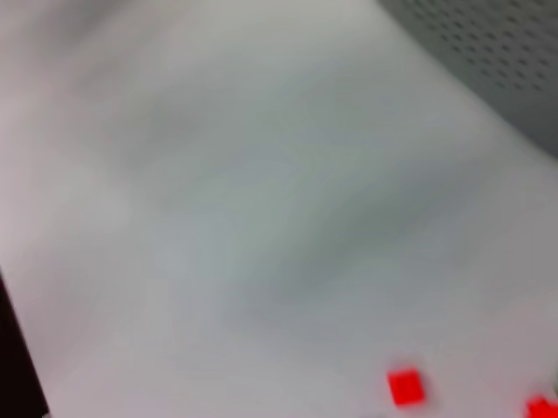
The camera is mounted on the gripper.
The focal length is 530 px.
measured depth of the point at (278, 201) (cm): 33.4
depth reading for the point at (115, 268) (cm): 35.3
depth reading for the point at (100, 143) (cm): 38.5
